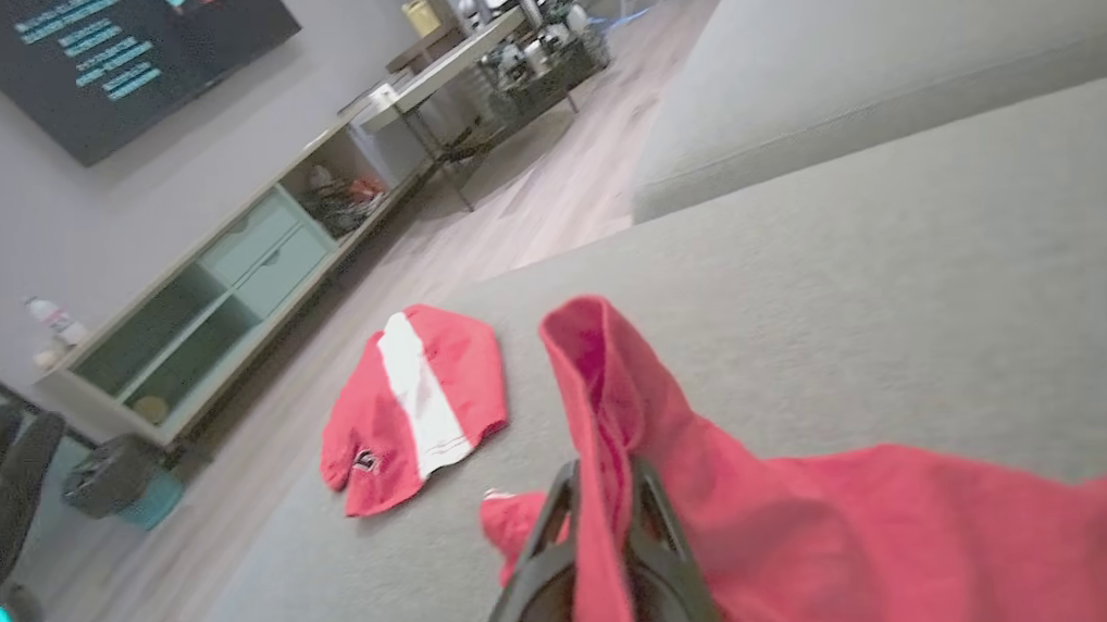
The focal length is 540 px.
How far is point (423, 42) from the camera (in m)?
2.51
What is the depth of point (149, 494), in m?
1.68
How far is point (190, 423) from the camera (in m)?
1.87
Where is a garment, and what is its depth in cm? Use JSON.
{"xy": [421, 402], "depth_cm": 39.5}
